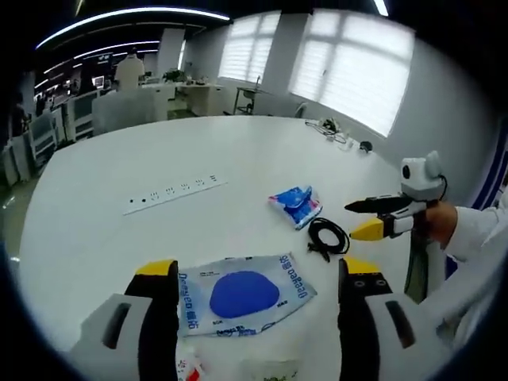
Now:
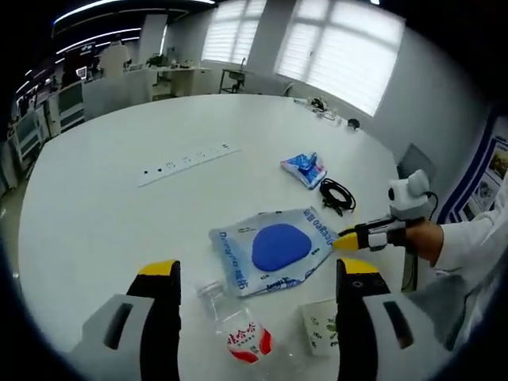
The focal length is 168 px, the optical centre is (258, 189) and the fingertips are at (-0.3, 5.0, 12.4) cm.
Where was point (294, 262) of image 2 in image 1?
[254, 312]
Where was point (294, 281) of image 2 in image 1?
[249, 331]
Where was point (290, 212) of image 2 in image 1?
[262, 258]
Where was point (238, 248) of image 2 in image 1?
[197, 291]
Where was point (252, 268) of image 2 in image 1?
[207, 312]
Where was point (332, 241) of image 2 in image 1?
[305, 294]
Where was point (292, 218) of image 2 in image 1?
[263, 266]
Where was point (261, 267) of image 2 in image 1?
[217, 312]
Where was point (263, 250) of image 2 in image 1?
[222, 296]
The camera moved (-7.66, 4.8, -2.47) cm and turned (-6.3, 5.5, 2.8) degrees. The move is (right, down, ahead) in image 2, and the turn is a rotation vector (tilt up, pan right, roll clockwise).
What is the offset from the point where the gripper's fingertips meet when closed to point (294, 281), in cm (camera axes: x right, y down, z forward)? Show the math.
Match in image 1: (249, 331)
Lens distortion: too large to triangulate
Estimated depth ≈ 22.2 cm
Right of the camera ≈ 5.4 cm
Down from the camera ≈ 13.9 cm
Offset = (right, down, depth) - fingertips = (5.4, 13.9, 22.2) - (-0.3, 5.0, 12.4) = (5.7, 8.9, 9.8) cm
Is that point where the fingertips would close? no
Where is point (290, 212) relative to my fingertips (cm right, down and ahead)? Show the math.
Match in image 1: (262, 258)
Lens distortion: small
Corrected for the turn = (262, 258) rotated by (6.3, -5.5, -2.8) degrees = (249, 237)
Shift in x = 249 - 290 = -41 px
Pixels from centre = 249 - 258 = -9 px
Depth = (focal length * move right - pixels from centre * move ahead) / shift = (168 * (-7.66) - (-9) * (-2.47)) / (-41) = (-1286.88 - 22.23) / (-41) = -1309.11 / (-41) = 31.9 cm
Right of the camera ≈ 6.2 cm
Down from the camera ≈ 4.5 cm
Offset = (right, down, depth) - fingertips = (6.2, 4.5, 31.9) - (-0.3, 5.0, 12.4) = (6.5, -0.5, 19.5) cm
Is that point where the fingertips would close? no
